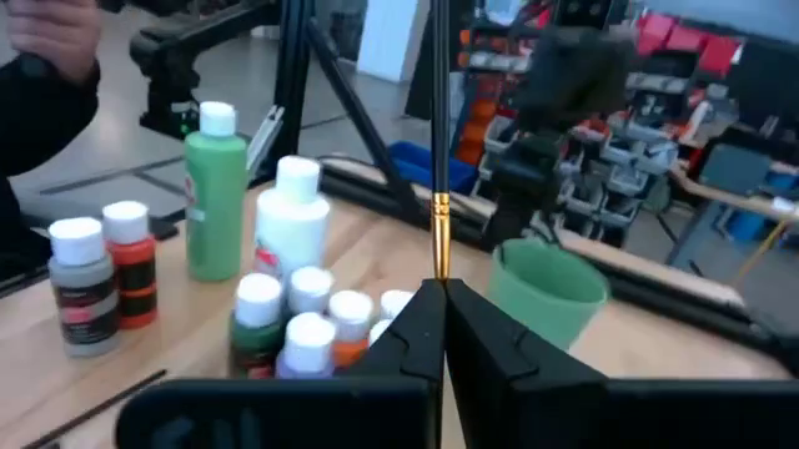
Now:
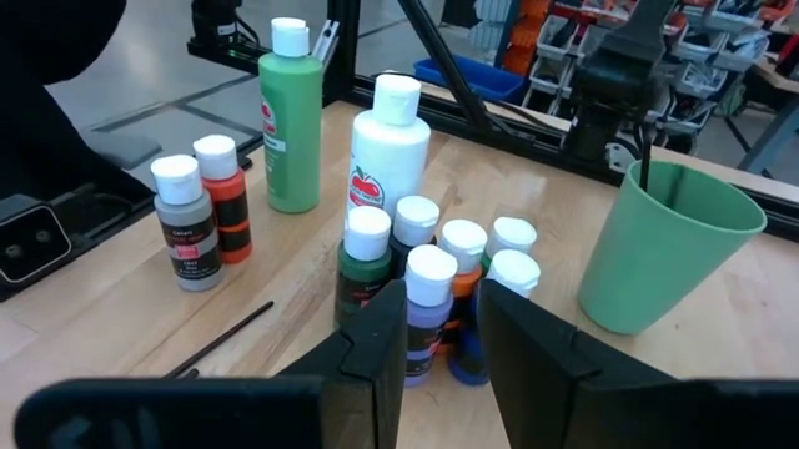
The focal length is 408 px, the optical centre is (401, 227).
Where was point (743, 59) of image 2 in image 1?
[659, 164]
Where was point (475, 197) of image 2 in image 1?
[397, 273]
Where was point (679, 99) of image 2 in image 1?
[610, 195]
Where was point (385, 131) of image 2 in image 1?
[285, 207]
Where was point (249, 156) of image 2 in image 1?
[176, 224]
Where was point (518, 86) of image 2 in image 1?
[469, 175]
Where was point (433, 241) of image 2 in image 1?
[326, 311]
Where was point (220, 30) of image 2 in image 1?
[173, 107]
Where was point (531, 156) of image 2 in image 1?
[456, 238]
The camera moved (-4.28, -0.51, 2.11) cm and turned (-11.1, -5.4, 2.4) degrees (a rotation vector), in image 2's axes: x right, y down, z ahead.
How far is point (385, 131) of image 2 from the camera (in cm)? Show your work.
Same point in image 1: (285, 207)
Lens distortion: small
Without the rotation = (285, 207) rotated by (11.1, 5.4, -2.4) degrees = (321, 131)
Shift in x = 321 - 385 = -64 px
Pixels from centre = 321 - 401 = -80 px
Depth = (focal length × move right - pixels from centre × move ahead) / shift = (408 × (-4.28) - (-80) × 2.11) / (-64) = (-1746.24 - (-168.8)) / (-64) = -1577.44 / (-64) = 24.6 cm
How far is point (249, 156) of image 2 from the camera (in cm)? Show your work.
Same point in image 1: (176, 224)
Lens distortion: small
Without the rotation = (176, 224) rotated by (11.1, 5.4, -2.4) degrees = (219, 154)
Shift in x = 219 - 249 = -30 px
Pixels from centre = 219 - 401 = -182 px
Depth = (focal length × move right - pixels from centre × move ahead) / shift = (408 × (-4.28) - (-182) × 2.11) / (-30) = (-1746.24 - (-384.02)) / (-30) = -1362.22 / (-30) = 45.4 cm
